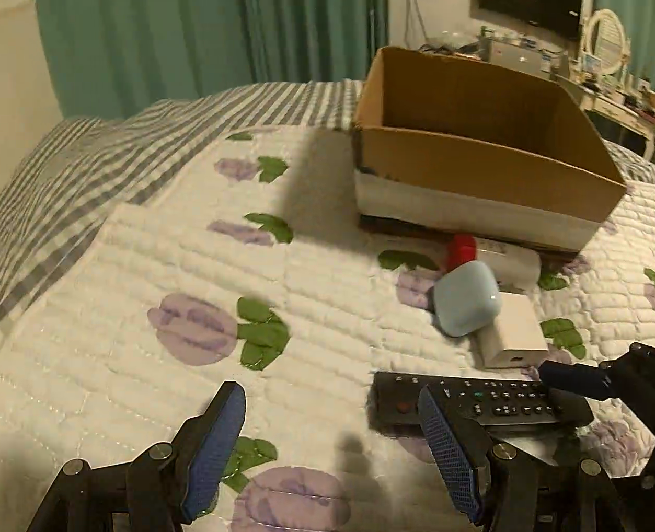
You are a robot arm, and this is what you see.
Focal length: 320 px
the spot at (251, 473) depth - 10.0 cm
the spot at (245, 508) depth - 8.7 cm
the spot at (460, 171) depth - 20.1 cm
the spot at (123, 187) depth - 23.8 cm
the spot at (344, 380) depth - 16.6 cm
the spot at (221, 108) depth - 42.9 cm
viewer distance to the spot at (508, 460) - 6.2 cm
